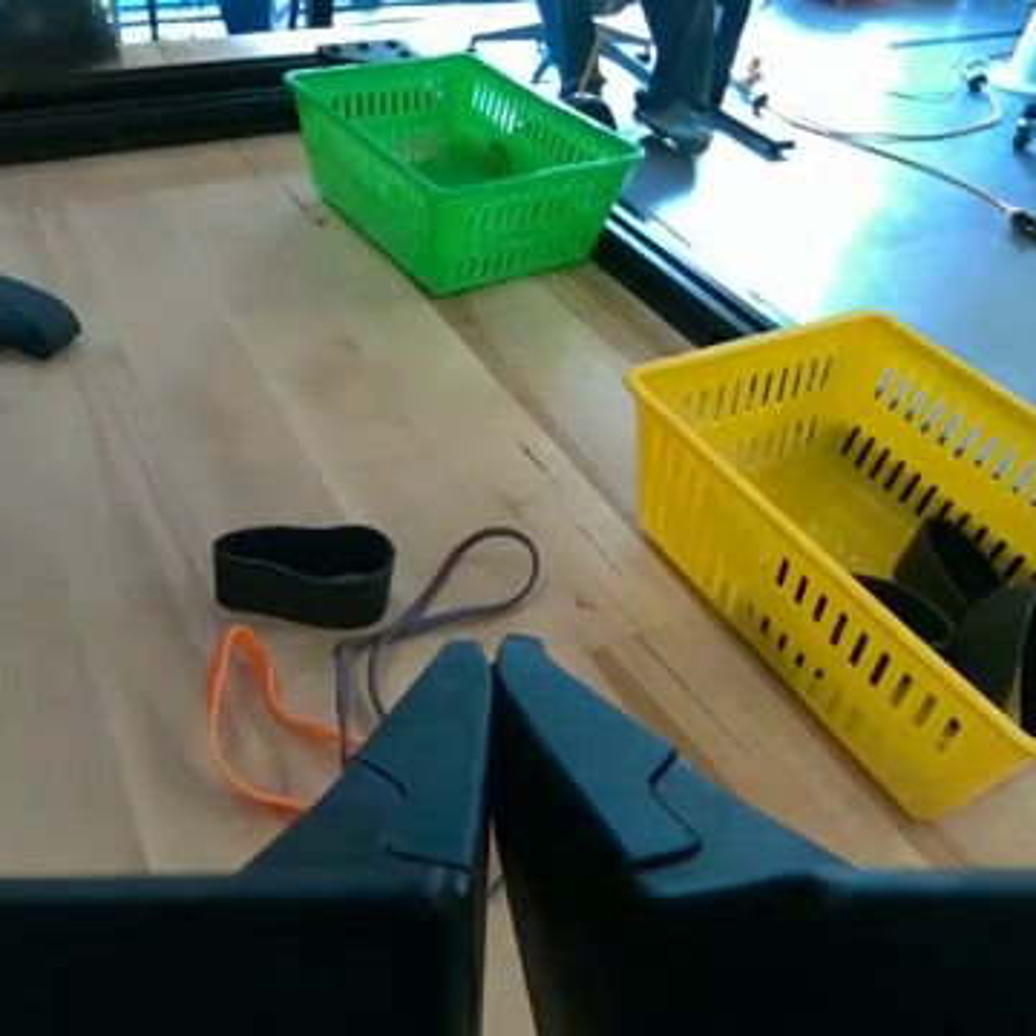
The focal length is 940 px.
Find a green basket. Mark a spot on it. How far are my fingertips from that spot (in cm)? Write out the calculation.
Where the fingertips would meet: at (499, 677), depth ≈ 10.9 cm
Green basket: at (453, 191), depth ≈ 38.0 cm
Ahead = object depth - fingertip depth = 38.0 - 10.9 = 27.1 cm
Right of the fingertips ≈ 0.7 cm
Down from the fingertips ≈ -15.1 cm
Total distance = √(ahead² + right² + down²) = √(27.1² + 0.7² + (-15.1)²) = 31.0 cm
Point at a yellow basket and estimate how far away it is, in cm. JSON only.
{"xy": [830, 433], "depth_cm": 34.2}
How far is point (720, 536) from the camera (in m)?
0.274
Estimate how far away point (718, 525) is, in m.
0.273
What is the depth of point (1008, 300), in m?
2.208
